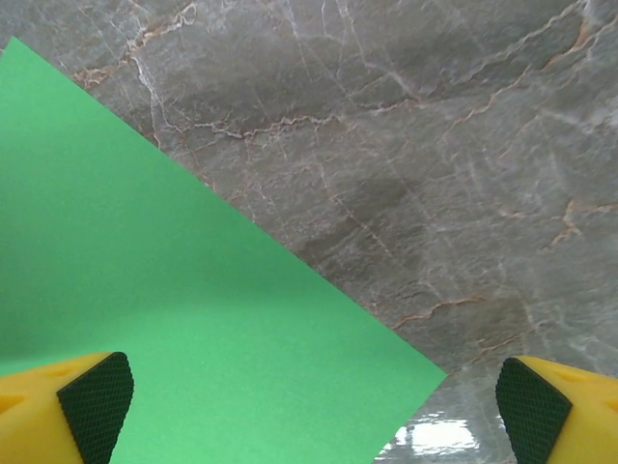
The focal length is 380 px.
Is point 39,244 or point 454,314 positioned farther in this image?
point 39,244

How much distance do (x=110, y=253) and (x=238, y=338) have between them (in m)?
0.055

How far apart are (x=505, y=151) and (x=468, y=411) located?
0.080 m

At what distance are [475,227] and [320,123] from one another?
5.7 cm

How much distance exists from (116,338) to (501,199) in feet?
0.450

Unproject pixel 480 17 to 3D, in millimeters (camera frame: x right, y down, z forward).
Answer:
(49, -62, 110)

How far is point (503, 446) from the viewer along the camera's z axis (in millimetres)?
115

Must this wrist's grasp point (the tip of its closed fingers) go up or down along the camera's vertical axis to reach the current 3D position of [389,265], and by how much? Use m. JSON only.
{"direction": "up", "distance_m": 0.024}

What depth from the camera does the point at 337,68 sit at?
11.7cm

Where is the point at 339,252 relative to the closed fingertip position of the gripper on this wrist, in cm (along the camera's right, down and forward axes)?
(0.8, -2.8, 2.7)

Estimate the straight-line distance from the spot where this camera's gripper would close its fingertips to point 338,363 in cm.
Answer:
3.1

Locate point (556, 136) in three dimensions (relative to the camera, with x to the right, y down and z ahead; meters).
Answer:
(0.071, -0.027, 0.108)

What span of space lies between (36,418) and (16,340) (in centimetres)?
10.1

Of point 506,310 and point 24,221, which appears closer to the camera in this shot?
point 506,310

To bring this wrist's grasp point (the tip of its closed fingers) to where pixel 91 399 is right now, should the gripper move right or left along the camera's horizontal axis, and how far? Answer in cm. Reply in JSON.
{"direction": "left", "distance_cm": 4.7}

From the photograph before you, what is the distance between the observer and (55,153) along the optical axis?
0.442ft

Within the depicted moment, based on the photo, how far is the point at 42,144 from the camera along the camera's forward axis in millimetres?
135

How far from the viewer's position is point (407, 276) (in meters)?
0.117

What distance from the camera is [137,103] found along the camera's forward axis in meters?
0.129

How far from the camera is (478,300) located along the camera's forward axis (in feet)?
0.374

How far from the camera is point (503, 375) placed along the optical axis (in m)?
0.091

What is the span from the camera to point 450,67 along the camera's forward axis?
112mm

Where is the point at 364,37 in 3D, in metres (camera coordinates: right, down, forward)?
(0.016, -0.059, 0.116)

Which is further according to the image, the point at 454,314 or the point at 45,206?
the point at 45,206

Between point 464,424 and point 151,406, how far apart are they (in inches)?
4.19
